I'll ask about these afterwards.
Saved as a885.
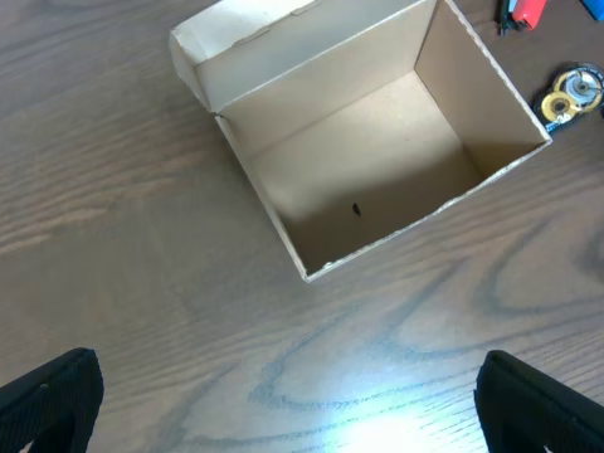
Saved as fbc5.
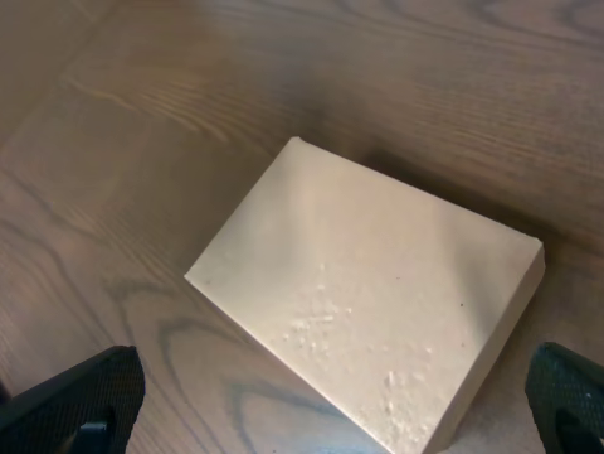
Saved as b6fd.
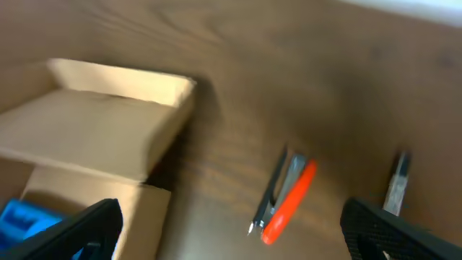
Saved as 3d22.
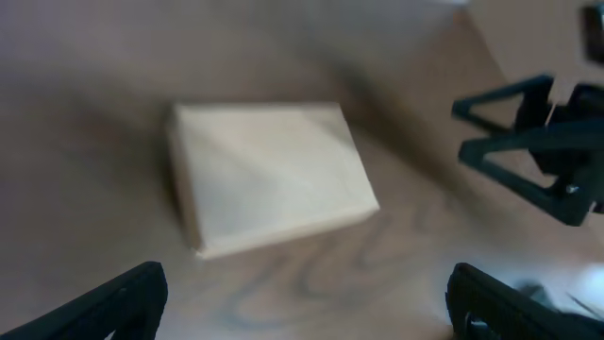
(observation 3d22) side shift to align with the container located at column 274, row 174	30 millimetres to the left
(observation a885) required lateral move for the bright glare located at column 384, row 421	right
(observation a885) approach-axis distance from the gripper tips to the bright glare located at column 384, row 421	165 millimetres
